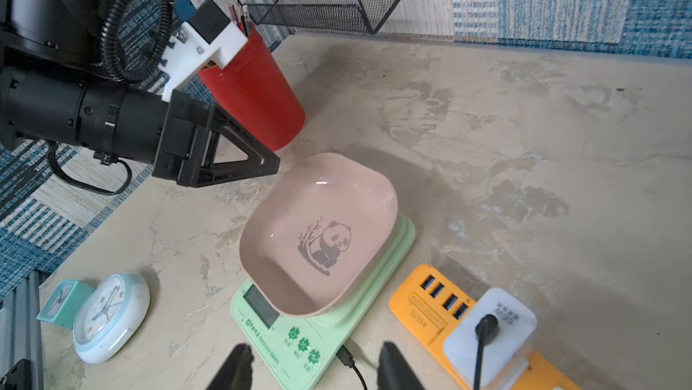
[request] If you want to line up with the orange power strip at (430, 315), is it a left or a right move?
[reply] Confirmed: right.
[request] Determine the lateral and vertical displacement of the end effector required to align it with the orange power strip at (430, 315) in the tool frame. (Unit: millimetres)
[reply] Aligning the claw with the orange power strip at (430, 315) in the gripper frame takes 89 mm to the right and 112 mm down.
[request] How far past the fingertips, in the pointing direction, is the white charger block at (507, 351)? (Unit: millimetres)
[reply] About 58 mm, forward only.
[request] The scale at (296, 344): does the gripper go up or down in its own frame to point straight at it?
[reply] In the end effector's frame, the vertical direction toward the scale at (296, 344) is down.
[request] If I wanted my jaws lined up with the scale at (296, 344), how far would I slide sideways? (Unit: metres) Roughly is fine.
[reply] Estimate: 0.02 m to the left.
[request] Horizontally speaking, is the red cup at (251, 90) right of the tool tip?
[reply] no
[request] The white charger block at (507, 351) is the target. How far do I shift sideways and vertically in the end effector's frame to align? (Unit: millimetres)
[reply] Shift 104 mm to the right and 68 mm down.
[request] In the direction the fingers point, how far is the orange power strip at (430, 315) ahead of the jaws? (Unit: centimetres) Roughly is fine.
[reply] Close to 12 cm.
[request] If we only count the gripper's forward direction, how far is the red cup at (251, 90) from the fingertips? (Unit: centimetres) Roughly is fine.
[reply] Roughly 40 cm.
